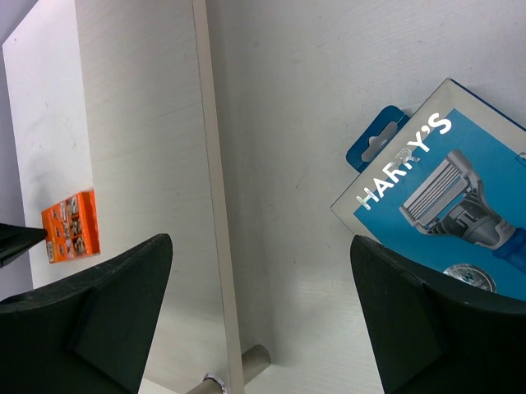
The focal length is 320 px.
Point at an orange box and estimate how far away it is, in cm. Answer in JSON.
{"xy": [70, 221], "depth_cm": 51.9}
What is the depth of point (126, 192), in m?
0.34
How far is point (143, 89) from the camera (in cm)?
31.1
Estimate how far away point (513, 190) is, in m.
0.17
